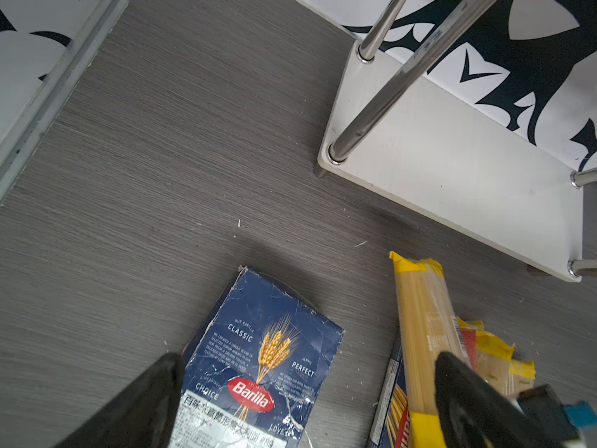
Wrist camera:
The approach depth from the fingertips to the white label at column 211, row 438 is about 3 in.
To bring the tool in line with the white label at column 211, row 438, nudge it left.
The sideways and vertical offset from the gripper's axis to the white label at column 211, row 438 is 3 in left and 7 in down.
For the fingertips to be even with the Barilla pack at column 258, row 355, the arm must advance 5 in.
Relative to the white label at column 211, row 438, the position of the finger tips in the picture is higher.
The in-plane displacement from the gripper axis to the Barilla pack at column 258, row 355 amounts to 2 in left and 6 in down.
